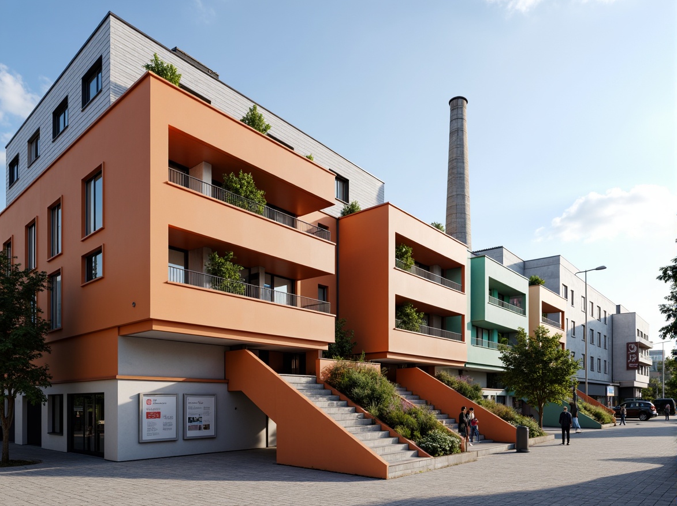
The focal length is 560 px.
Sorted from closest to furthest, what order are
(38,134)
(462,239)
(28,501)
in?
1. (28,501)
2. (38,134)
3. (462,239)

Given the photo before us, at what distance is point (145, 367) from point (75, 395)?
4.22 meters

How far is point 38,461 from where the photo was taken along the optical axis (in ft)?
60.2

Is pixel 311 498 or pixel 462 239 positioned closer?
pixel 311 498

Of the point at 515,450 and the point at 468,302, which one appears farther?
the point at 468,302

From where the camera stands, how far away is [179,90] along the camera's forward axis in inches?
748

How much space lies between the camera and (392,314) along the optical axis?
2664 cm

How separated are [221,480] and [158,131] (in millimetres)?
10874

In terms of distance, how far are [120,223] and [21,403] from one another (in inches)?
515

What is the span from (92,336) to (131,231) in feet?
15.1

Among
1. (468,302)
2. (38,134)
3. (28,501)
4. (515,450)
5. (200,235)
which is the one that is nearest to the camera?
(28,501)

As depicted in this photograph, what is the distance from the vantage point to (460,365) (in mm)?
32464

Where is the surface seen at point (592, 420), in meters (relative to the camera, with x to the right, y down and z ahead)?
(18.28, 12.07, 40.17)

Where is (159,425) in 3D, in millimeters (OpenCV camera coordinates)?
(-5927, 5710, 18509)

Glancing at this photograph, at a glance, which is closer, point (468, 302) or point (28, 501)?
point (28, 501)

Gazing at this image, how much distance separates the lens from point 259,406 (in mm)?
19193

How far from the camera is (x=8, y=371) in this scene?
18.4m

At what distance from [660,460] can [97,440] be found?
1935 centimetres

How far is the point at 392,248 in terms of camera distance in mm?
27263

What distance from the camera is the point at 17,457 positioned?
65.5 feet

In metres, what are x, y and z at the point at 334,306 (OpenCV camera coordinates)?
(-0.22, 2.71, 28.56)

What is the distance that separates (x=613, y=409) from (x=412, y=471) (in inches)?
1663

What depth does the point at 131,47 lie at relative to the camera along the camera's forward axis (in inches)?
874
